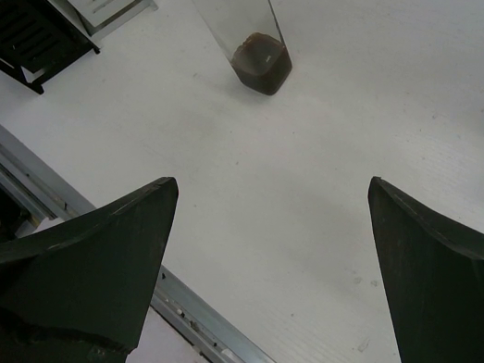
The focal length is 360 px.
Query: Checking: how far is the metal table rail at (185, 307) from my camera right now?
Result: 0.361 m
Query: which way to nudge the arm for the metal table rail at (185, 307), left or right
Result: left
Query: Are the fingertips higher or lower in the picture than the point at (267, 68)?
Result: lower
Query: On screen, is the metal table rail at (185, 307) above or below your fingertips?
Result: below
